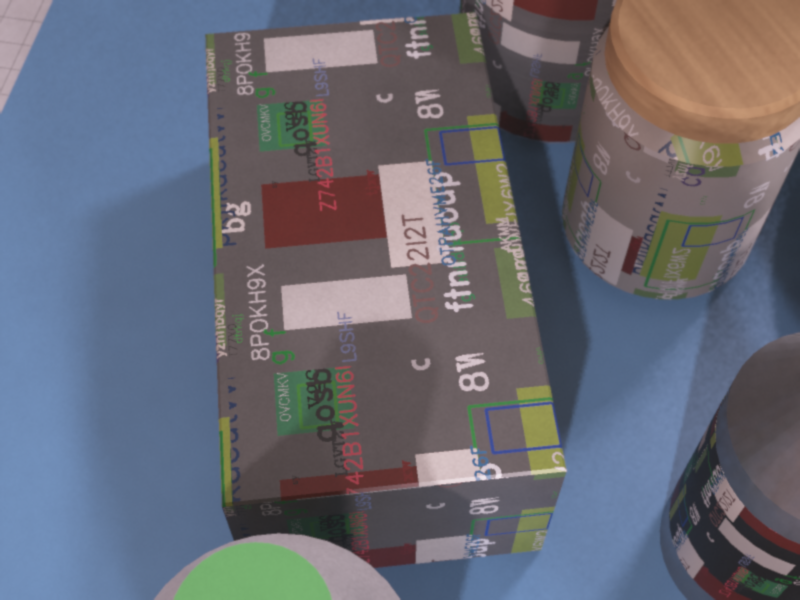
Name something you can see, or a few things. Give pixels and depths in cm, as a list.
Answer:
- jar (683, 141): 33.5 cm

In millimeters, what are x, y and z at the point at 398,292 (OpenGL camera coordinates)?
(0, 2, -332)

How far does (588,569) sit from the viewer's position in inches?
14.06

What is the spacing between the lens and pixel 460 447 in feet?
1.010

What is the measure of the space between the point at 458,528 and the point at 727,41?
159 mm

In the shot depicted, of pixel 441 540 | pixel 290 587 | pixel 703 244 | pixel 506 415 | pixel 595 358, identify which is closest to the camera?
pixel 290 587

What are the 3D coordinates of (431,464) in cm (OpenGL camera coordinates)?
(0.8, -4.3, -30.5)

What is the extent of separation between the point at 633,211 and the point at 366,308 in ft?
0.311

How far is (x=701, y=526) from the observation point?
31.9 cm

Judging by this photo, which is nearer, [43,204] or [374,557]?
[374,557]

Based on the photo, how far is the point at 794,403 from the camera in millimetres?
271

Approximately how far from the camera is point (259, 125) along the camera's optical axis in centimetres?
36.4

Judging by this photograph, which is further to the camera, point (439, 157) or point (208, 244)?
point (208, 244)

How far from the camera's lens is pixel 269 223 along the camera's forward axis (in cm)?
34.5

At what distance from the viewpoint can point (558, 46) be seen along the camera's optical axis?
1.289ft

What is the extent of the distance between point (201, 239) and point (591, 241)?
138 millimetres

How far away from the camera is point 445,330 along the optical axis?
326 millimetres

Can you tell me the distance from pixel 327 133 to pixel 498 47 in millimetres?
81
